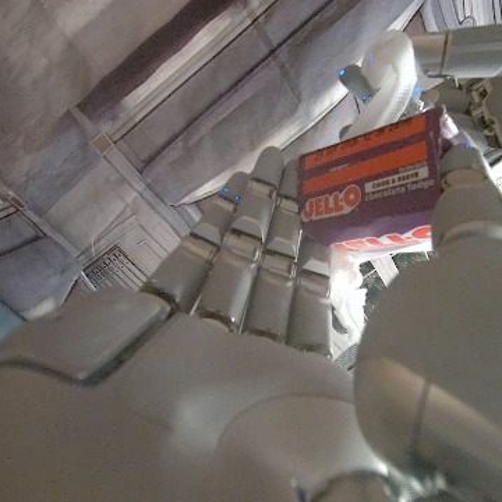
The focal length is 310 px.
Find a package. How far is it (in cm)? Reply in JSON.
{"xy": [368, 179], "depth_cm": 11.8}
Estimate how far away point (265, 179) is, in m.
0.14
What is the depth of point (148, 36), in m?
0.46
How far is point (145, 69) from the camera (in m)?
0.47
